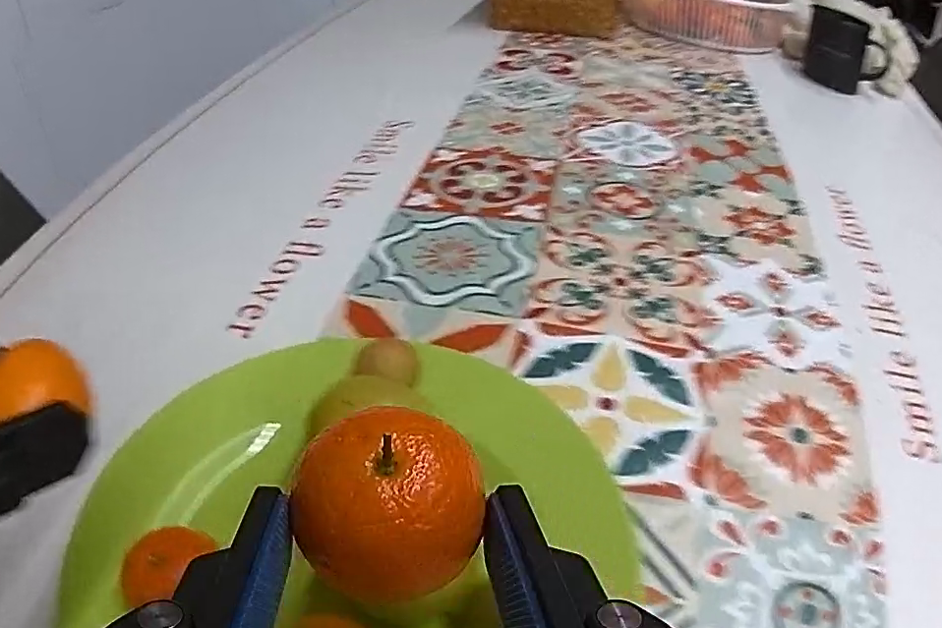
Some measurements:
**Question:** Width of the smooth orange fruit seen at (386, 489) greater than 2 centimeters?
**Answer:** Yes

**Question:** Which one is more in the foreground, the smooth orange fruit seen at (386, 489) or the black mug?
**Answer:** The smooth orange fruit is in front.

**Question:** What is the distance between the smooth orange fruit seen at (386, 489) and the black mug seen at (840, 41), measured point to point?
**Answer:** Roughly 76.6 centimeters.

